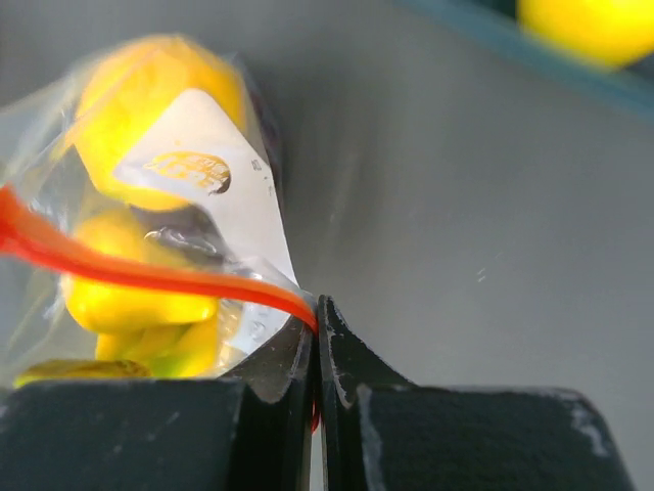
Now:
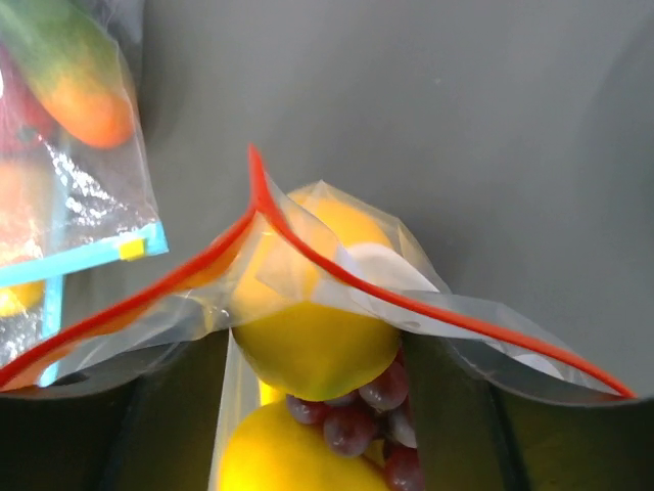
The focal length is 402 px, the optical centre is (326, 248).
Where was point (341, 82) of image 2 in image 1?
out of view
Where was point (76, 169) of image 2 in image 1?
out of view
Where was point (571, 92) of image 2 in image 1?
out of view
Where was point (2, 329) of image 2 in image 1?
out of view
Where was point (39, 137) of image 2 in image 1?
out of view
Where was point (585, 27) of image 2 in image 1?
out of view
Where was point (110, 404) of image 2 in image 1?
on the gripper
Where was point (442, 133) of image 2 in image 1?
out of view
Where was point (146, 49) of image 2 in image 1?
out of view
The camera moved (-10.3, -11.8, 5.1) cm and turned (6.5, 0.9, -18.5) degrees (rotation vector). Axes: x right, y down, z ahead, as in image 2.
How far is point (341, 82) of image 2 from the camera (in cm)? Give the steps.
Same point in image 1: out of view, so can't triangulate
Estimated depth ≈ 26.2 cm
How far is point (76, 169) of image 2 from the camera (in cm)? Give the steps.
Same point in image 1: out of view, so can't triangulate
Estimated depth ≈ 23.5 cm
